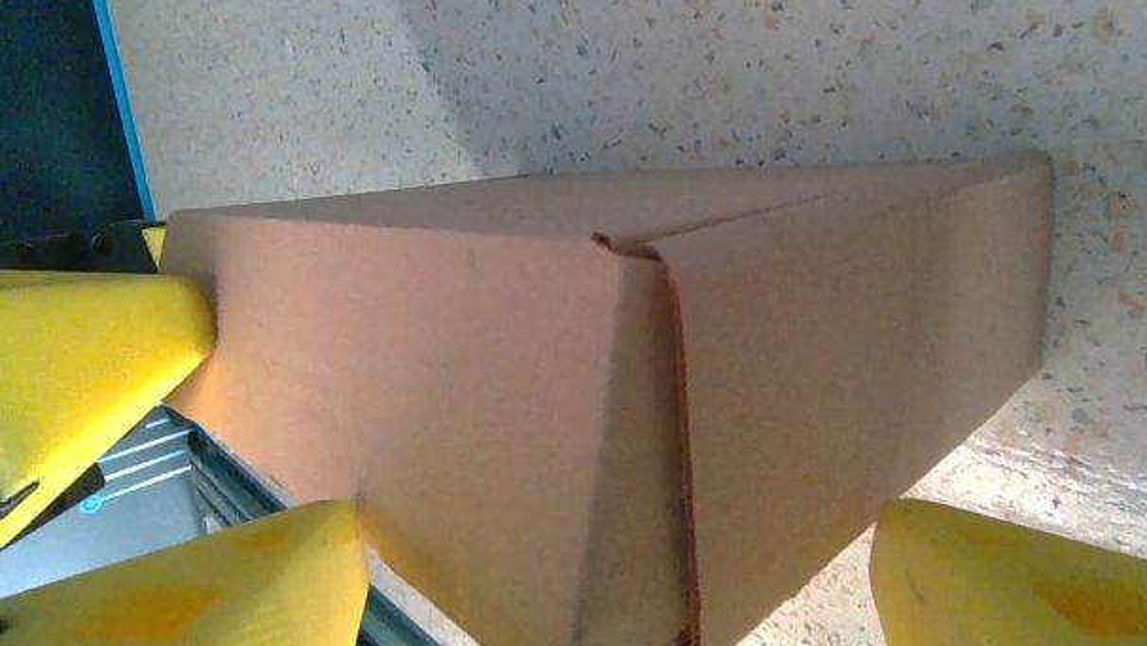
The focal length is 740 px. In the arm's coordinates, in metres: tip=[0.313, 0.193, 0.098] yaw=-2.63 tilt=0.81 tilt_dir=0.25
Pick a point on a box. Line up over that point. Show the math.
Box: at (568, 349)
Spot straight below the gripper: (619, 536)
Offset right in the image ≈ 0.009 m, ignoring height (the point only appears left of the landing spot because of the viewpoint)
Offset up in the image ≈ 0.032 m
Image right, in the arm's axes = (cos(yaw), sin(yaw)) = (cos(-2.63), sin(-2.63)) = (-0.872, -0.490)
Image up, in the arm's axes = (-sin(yaw), cos(yaw)) = (0.490, -0.872)
Move = offset right · image right + offset up · image up = 0.009 · (-0.872, -0.490) + 0.032 · (0.490, -0.872) = (0.008, -0.032) m
Target = tip + move = (0.313, 0.193) + (0.008, -0.032) = (0.321, 0.161) m
Distance to move = √(0.008² + (-0.032)²) = 0.033 m
Lined up to begin with (within 0.02 m)? 0.033 ≥ 0.02, so no
